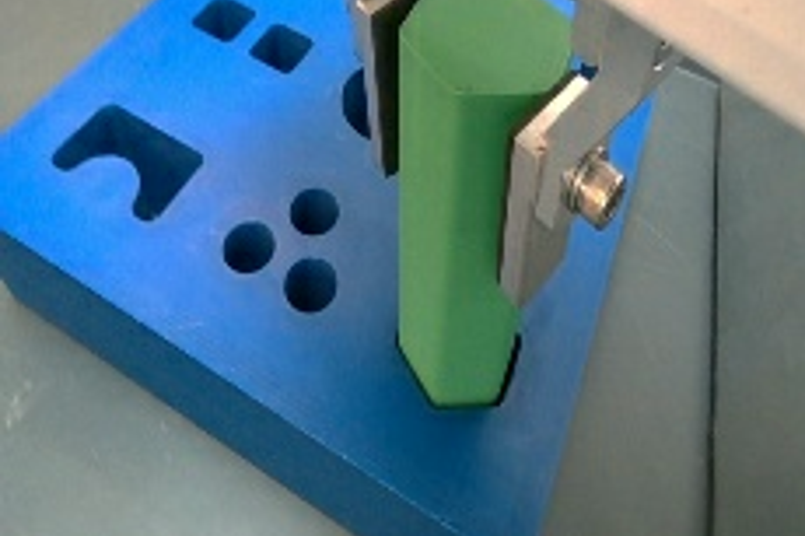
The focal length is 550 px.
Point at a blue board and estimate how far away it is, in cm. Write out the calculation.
Pixel: (201, 204)
Edges: (113, 40), (544, 505)
Size in pixels = sqrt((544 - 113)^2 + (505 - 40)^2) = 634 px
True size: about 23.5 cm
Distance = focal length * true size / size in pixels = 550 * 23.5 / 634 = 20.4 cm
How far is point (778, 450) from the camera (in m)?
0.216
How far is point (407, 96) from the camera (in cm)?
12.7
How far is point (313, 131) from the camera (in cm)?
23.1
